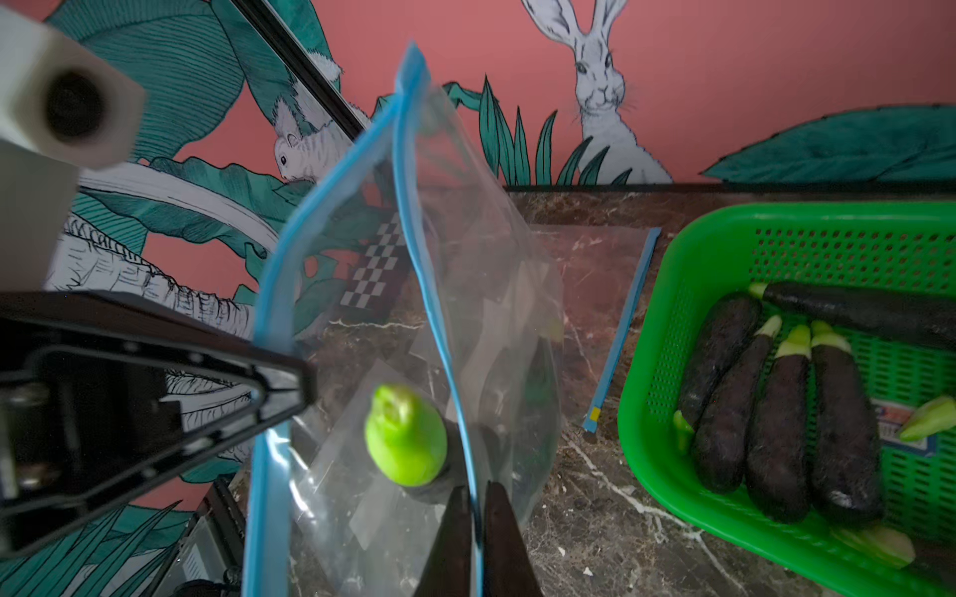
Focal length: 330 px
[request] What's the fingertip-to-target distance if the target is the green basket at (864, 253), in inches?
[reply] 15.3 in
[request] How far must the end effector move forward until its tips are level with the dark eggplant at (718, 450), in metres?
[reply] 0.144 m
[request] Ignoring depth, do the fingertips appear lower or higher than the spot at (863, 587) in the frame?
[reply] higher
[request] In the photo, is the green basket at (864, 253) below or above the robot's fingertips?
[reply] above
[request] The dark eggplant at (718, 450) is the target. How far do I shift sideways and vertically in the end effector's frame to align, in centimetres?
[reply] 20.8 cm right / 14.2 cm down
